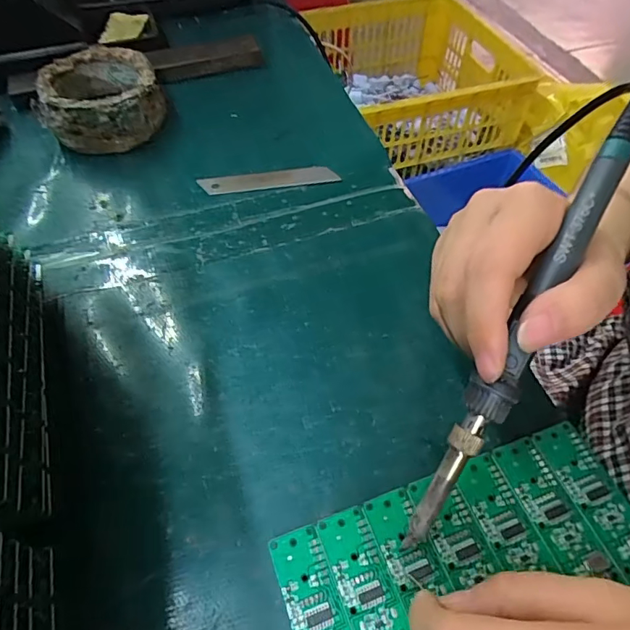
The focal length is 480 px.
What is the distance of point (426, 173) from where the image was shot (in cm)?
110.7

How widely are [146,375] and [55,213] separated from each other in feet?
0.483

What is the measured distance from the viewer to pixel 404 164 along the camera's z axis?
3.585 feet

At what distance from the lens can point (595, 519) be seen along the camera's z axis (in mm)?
204

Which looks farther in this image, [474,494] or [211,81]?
[211,81]

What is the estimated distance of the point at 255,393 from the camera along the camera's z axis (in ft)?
0.832

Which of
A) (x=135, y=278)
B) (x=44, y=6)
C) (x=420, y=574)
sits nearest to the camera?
(x=420, y=574)

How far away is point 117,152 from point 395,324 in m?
0.247

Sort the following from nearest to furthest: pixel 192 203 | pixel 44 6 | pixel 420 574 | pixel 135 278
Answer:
pixel 420 574, pixel 135 278, pixel 192 203, pixel 44 6

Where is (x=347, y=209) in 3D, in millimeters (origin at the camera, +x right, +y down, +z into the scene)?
(23, -72, 329)

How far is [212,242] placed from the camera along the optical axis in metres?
0.311

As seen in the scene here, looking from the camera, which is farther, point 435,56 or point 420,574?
point 435,56

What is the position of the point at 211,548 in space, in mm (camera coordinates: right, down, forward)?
(-45, 102, 210)

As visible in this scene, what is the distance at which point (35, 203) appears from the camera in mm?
332

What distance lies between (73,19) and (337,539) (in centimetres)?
44.8

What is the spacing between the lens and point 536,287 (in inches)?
7.40

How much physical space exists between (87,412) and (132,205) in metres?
0.151

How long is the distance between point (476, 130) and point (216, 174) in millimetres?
927

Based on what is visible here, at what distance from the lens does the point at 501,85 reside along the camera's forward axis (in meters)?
1.001

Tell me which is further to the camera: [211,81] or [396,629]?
[211,81]

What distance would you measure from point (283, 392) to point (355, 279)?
3.42 inches

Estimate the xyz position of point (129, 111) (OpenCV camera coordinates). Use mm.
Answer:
(-132, -145, 342)

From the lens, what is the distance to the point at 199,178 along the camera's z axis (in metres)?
0.344
